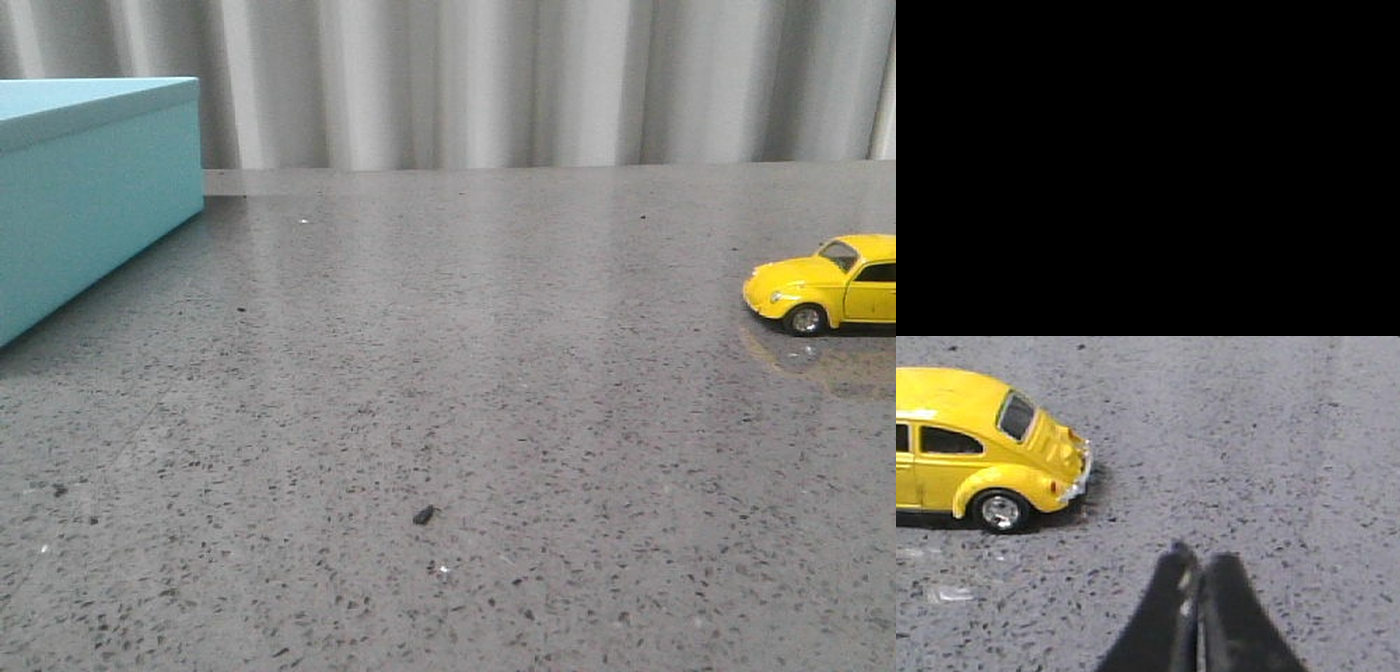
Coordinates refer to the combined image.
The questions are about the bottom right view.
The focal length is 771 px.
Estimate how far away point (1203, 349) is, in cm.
38.3
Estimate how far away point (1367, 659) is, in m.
0.207
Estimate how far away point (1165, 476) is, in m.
0.279
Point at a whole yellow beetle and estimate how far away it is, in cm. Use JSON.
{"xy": [917, 451], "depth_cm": 23.5}
